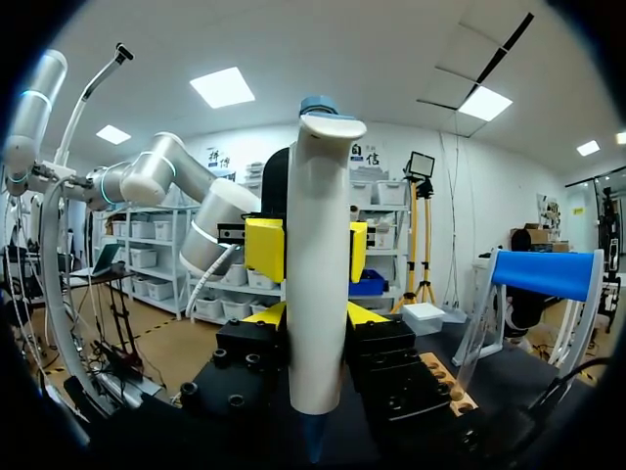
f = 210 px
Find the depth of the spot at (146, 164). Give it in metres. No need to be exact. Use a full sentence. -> The range from the camera to the spot at (146, 164) is 0.35 metres.
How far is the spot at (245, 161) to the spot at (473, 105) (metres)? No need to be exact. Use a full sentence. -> The direct distance between the spot at (245, 161) and the spot at (473, 105) works out to 3.05 metres.
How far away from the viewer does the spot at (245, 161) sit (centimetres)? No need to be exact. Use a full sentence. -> The range from the camera to the spot at (245, 161) is 256 centimetres.
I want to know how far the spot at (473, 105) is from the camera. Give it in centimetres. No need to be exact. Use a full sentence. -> The estimated depth of the spot at (473, 105) from the camera is 158 centimetres.
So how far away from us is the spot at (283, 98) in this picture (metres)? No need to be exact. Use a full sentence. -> The estimated depth of the spot at (283, 98) from the camera is 2.03 metres.
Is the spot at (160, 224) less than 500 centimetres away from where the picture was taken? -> yep
